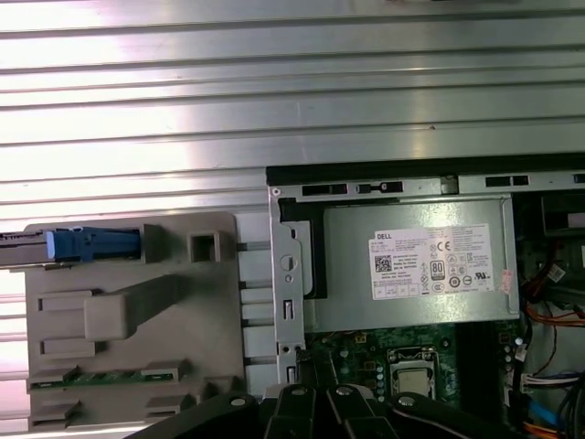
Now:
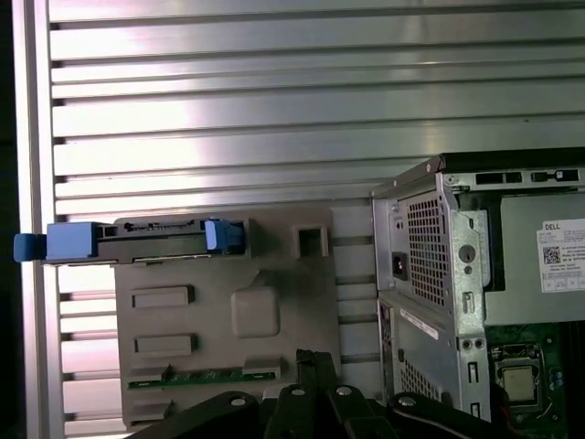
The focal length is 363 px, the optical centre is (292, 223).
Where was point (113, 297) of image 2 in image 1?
[23, 301]
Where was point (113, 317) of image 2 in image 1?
[23, 320]
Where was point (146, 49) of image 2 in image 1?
[58, 60]
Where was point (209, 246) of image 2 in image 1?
[49, 255]
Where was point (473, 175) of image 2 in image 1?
[300, 187]
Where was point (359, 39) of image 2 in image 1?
[266, 50]
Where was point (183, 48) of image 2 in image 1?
[94, 59]
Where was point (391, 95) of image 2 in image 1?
[297, 104]
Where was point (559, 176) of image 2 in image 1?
[384, 187]
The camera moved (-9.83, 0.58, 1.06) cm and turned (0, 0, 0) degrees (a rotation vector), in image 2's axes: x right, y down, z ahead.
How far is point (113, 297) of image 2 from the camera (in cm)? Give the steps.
Same point in image 1: (23, 301)
Lens distortion: small
Corrected for the turn = (23, 301) rotated by (0, 0, 0) degrees = (23, 301)
Parallax in x = 23 - 113 = -90 px
Pixels from centre = 23 - 292 = -269 px
Depth = (focal length · move right - pixels from centre · move ahead) / parallax = (363 · (-9.83) - (-269) · 1.06) / (-90) = (-3568.29 - (-285.14)) / (-90) = -3283.15 / (-90) = 36.5 cm
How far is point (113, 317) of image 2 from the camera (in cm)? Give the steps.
Same point in image 1: (23, 320)
Lens distortion: small
Corrected for the turn = (23, 320) rotated by (0, 0, 0) degrees = (23, 320)
Parallax in x = 23 - 113 = -90 px
Pixels from centre = 23 - 292 = -269 px
Depth = (focal length · move right - pixels from centre · move ahead) / parallax = (363 · (-9.83) - (-269) · 1.06) / (-90) = (-3568.29 - (-285.14)) / (-90) = -3283.15 / (-90) = 36.5 cm
